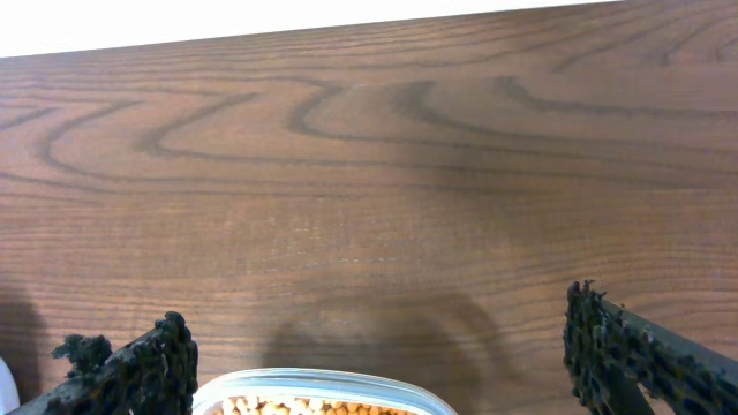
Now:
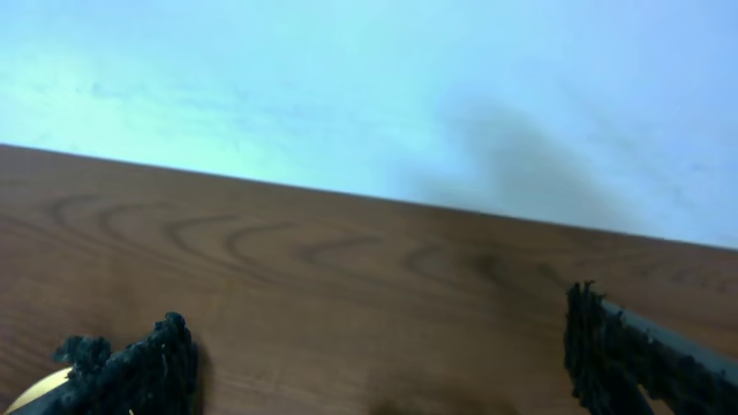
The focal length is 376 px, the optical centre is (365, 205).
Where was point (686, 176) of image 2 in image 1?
out of view
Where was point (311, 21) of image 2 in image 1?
out of view
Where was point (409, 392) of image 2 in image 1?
[314, 306]
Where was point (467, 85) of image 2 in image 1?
out of view
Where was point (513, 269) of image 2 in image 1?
[458, 94]
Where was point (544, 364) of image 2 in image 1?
[510, 227]
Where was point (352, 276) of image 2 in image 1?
[218, 158]
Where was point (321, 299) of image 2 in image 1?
[178, 201]
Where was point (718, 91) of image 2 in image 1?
out of view
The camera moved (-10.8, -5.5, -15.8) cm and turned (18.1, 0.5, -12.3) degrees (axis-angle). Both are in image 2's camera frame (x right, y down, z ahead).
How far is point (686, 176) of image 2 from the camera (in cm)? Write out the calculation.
Match in image 1: out of view, so can't triangulate
Estimated depth: about 40.3 cm
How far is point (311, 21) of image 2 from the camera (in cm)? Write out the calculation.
Match in image 1: out of view, so can't triangulate
Estimated depth: about 33.9 cm
